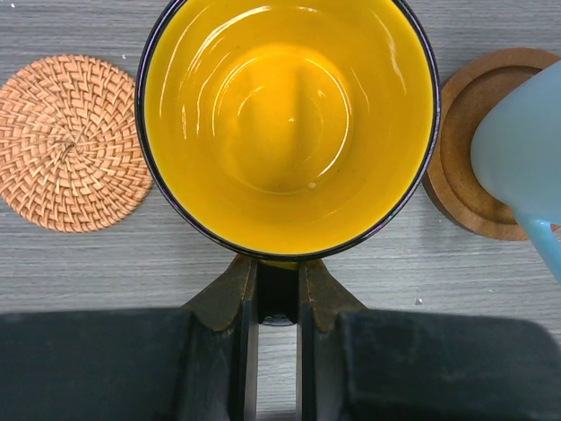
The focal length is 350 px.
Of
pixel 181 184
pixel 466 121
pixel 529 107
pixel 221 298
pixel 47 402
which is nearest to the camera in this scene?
pixel 47 402

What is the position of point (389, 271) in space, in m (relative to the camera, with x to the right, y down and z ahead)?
(0.065, 0.037, 0.210)

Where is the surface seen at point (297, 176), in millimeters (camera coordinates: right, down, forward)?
(7, -13, 133)

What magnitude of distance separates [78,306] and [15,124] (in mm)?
108

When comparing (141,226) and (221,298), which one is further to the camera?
(141,226)

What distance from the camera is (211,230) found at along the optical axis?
0.109 m

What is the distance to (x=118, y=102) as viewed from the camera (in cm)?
19.3

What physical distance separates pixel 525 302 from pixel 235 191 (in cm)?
20.1

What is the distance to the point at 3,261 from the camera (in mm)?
201

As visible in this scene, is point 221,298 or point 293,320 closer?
point 221,298

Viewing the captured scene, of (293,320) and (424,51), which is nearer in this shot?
(424,51)

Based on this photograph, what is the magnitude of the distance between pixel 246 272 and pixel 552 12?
0.784 ft

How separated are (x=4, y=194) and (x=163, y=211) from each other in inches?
3.42

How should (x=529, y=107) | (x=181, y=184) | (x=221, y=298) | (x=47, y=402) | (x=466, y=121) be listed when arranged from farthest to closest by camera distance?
(x=466, y=121)
(x=529, y=107)
(x=181, y=184)
(x=221, y=298)
(x=47, y=402)

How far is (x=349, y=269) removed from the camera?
20.9 cm

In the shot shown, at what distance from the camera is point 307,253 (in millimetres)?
108

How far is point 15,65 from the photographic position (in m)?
0.195

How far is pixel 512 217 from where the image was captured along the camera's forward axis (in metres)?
0.202

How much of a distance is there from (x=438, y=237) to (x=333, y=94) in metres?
0.127

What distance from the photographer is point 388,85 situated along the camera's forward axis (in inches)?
4.45

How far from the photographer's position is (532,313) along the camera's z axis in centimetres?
21.6

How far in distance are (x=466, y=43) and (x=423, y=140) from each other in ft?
0.472

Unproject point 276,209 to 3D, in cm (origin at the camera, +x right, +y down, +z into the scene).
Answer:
(-0.1, 0.0, 12.6)
